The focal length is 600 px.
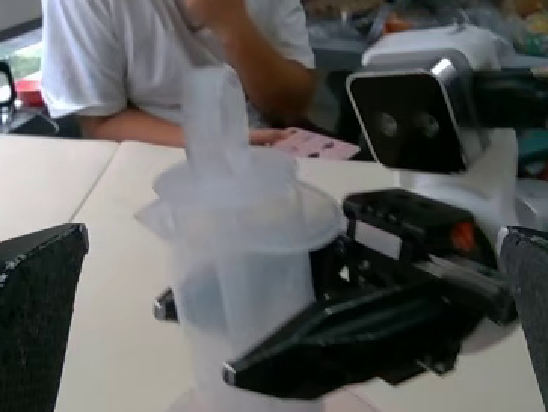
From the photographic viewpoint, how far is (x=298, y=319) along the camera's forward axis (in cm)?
16.2

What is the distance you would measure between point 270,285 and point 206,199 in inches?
1.19

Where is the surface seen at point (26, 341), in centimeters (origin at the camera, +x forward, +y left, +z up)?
(7.6, 3.2, -1.8)

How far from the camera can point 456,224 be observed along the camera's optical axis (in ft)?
0.643

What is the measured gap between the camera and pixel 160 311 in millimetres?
195

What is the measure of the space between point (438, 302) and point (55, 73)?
0.878m

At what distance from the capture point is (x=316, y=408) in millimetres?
196

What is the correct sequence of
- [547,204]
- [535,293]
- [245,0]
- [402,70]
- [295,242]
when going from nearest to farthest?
[535,293] → [295,242] → [402,70] → [547,204] → [245,0]

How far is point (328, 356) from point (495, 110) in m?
0.096

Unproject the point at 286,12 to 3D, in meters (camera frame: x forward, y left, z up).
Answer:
(1.008, -0.019, 0.327)

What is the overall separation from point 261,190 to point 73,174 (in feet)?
1.649

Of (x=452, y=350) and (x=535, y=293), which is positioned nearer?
(x=535, y=293)

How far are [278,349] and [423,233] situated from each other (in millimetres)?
64

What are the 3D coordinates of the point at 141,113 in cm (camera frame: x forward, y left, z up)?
(98.1, 22.2, 15.4)

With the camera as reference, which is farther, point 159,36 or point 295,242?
point 159,36

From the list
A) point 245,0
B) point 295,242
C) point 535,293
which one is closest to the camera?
point 535,293

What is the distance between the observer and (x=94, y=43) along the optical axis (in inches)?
35.36

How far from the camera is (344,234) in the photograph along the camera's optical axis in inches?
8.36

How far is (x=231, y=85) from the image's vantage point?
0.558 ft

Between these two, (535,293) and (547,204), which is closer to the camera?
(535,293)

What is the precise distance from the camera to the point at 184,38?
937 mm

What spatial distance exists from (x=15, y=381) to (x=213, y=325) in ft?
0.317

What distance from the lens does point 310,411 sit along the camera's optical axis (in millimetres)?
194
